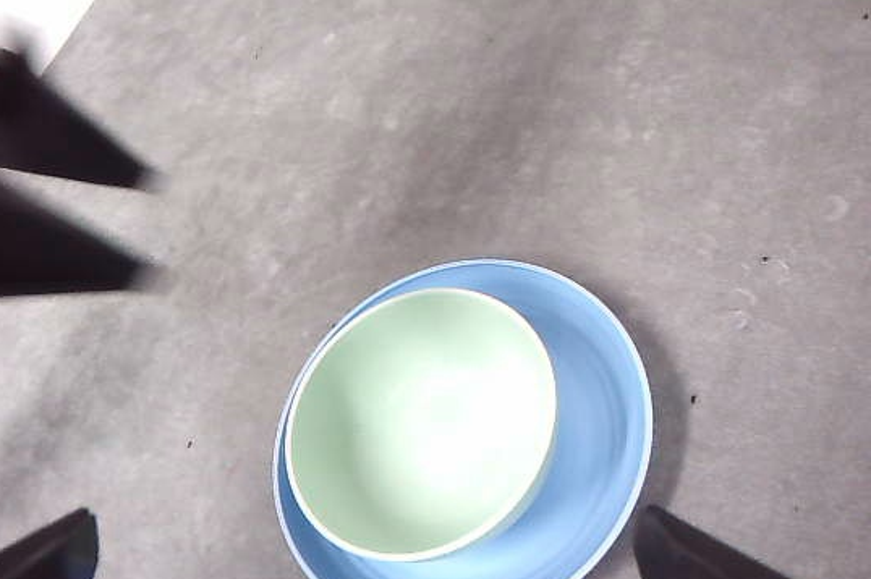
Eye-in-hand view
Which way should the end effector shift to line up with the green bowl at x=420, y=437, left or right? right
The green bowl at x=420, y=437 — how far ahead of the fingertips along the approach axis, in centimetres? 24.6
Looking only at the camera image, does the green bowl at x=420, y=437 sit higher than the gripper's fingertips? yes
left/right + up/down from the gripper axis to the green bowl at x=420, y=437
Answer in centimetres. 2.9 right, 11.1 down
